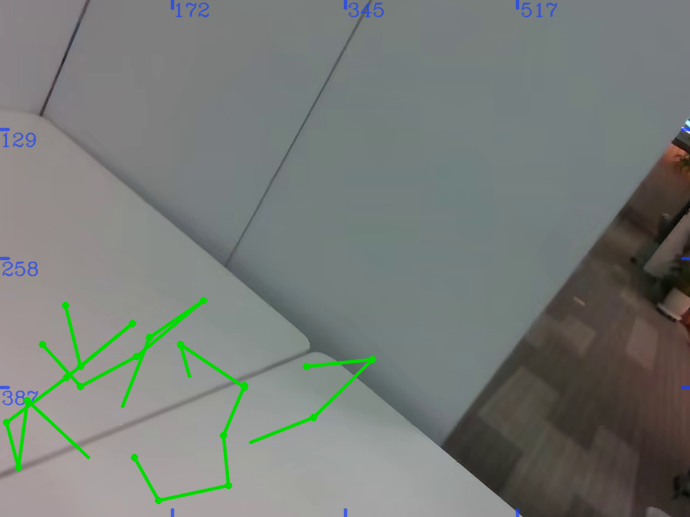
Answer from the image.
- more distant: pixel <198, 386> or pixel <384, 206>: pixel <384, 206>
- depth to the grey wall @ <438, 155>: 85.5 cm
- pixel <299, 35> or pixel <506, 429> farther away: pixel <506, 429>
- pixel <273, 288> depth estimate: 97.3 cm
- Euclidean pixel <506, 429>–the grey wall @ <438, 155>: 198.6 cm
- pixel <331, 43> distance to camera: 89.1 cm
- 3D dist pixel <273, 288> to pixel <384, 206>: 20.0 cm
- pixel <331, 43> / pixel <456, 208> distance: 26.1 cm
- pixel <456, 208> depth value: 85.5 cm
